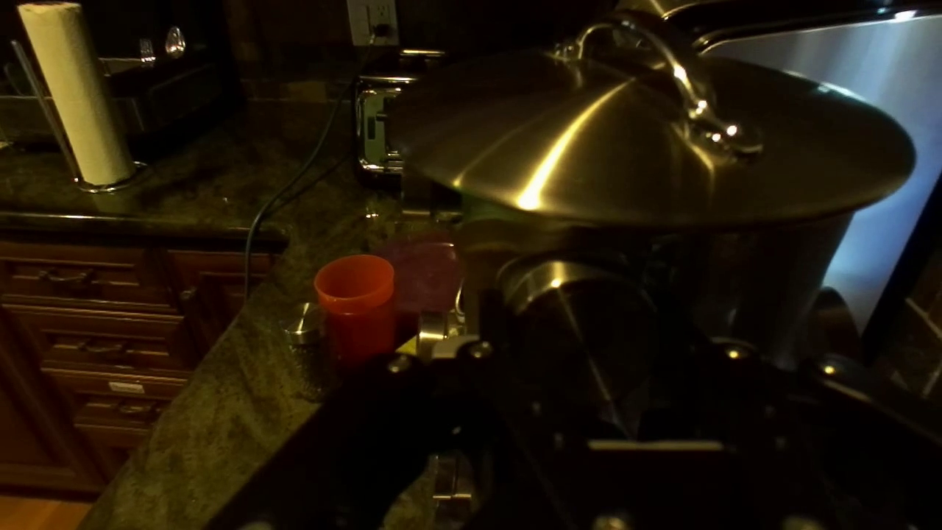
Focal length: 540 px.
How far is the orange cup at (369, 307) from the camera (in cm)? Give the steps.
True size ≈ 6.5 cm
Endpoints: (327, 319), (393, 301)
Apparent size = √((393 - 327)² + (319 - 301)²) = 68 px
Depth = focal length · true size / apparent size = 540 · 6.5 / 68 = 51.6 cm
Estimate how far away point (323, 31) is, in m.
1.284
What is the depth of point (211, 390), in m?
0.544
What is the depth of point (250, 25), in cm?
129.7
